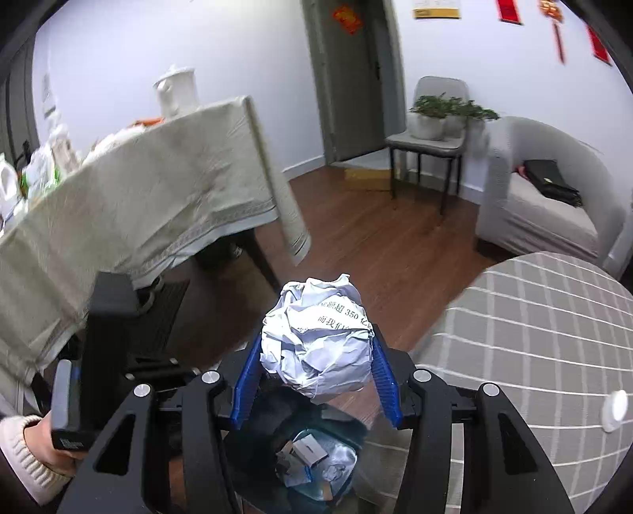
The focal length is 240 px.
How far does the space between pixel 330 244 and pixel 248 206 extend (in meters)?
0.73

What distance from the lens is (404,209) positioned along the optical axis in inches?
54.19

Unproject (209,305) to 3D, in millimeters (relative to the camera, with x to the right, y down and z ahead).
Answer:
(-466, 170, 978)

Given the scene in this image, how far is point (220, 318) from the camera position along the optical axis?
915 mm

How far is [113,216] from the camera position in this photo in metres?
0.32

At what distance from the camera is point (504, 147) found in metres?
0.62

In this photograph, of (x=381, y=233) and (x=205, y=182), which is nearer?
(x=205, y=182)

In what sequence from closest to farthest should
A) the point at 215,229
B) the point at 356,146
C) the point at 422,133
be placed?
1. the point at 215,229
2. the point at 422,133
3. the point at 356,146

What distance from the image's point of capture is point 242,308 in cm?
94.1

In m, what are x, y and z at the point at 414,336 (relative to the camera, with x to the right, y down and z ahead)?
(0.327, 0.230, 0.736)

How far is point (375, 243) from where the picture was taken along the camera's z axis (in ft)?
3.79

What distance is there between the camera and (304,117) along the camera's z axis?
1853mm

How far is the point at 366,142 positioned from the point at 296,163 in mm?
930

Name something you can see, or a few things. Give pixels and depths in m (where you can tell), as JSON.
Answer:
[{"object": "beige cloth", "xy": [139, 206], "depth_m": 0.352}, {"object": "trash bin", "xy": [317, 471], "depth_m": 0.445}, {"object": "grey sofa", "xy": [554, 206]}]

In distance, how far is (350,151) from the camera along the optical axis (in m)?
2.30

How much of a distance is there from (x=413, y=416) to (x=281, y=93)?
2.14m

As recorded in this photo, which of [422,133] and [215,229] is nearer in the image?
[215,229]

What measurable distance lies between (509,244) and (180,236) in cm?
115.9
